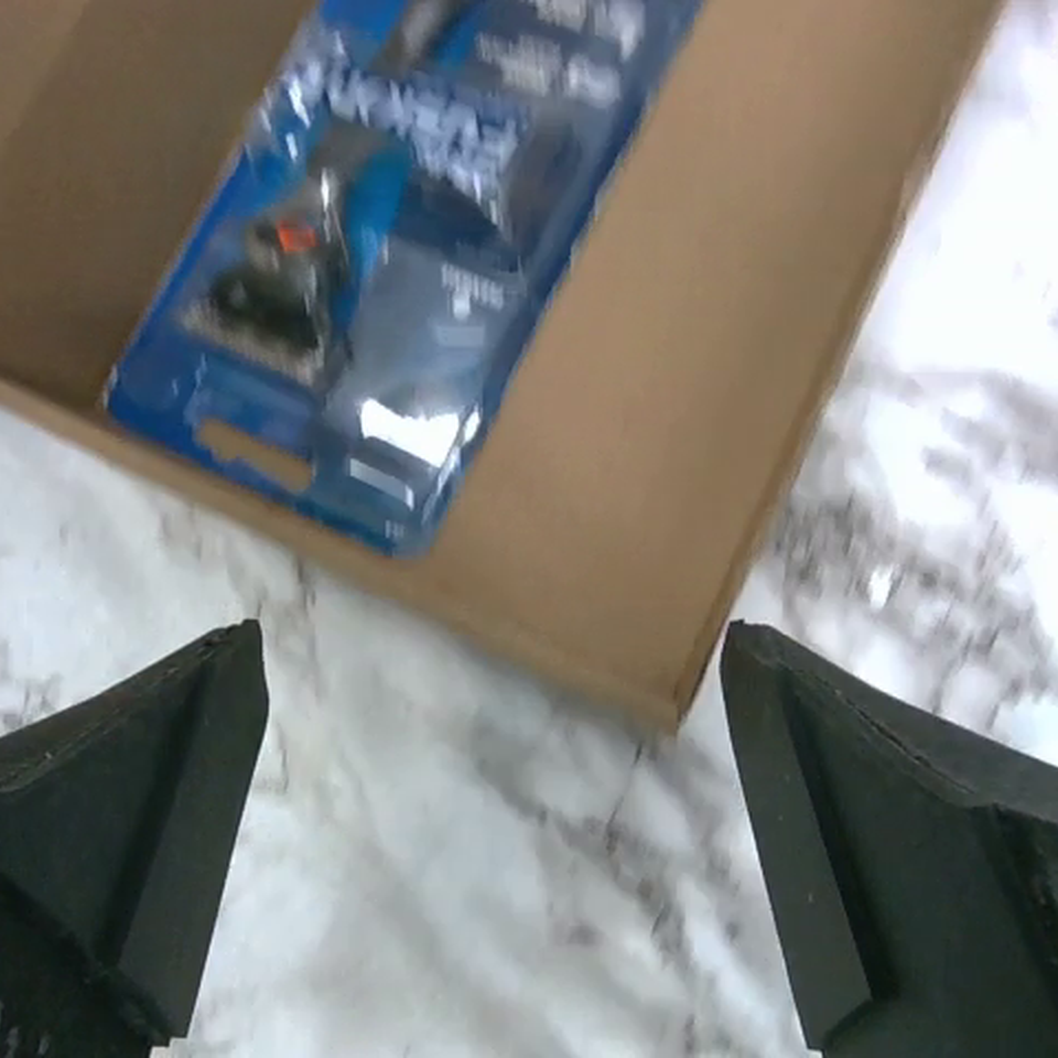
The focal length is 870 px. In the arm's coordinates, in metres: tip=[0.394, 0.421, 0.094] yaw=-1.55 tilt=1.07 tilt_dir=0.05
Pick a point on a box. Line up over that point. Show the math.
Box: at (20, 155)
Going straight down, the gripper lands at: (500, 654)
Error right in the picture ≈ -0.107 m
Error up in the picture ≈ 0.113 m
Picture right, in the arm's axes = (cos(yaw), sin(yaw)) = (cos(-1.55), sin(-1.55)) = (0.021, -1.000)
Picture up, in the arm's axes = (-sin(yaw), cos(yaw)) = (1.000, 0.021)
Move = error right * picture right + error up * picture up = -0.107 * (0.021, -1.000) + 0.113 * (1.000, 0.021) = (0.111, 0.109) m
Target = tip + move = (0.394, 0.421) + (0.111, 0.109) = (0.505, 0.530) m
Length of the move = sqrt(0.111^2 + 0.109^2) = 0.156 m
Lined up before moving (within 0.02 m)? 0.156 >= 0.02, so no
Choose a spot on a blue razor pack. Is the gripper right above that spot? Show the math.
Blue razor pack: at (349, 307)
Going straight down, the gripper lands at: (500, 654)
Error right in the picture ≈ -0.044 m
Error up in the picture ≈ 0.095 m
Picture right, in the arm's axes = (cos(yaw), sin(yaw)) = (cos(-1.55), sin(-1.55)) = (0.021, -1.000)
Picture up, in the arm's axes = (-sin(yaw), cos(yaw)) = (1.000, 0.021)
Move = error right * picture right + error up * picture up = -0.044 * (0.021, -1.000) + 0.095 * (1.000, 0.021) = (0.094, 0.046) m
Target = tip + move = (0.394, 0.421) + (0.094, 0.046) = (0.488, 0.467) m
Length of the move = sqrt(0.094^2 + 0.046^2) = 0.105 m
Lined up (within 0.02 m)? 0.105 >= 0.02, so no
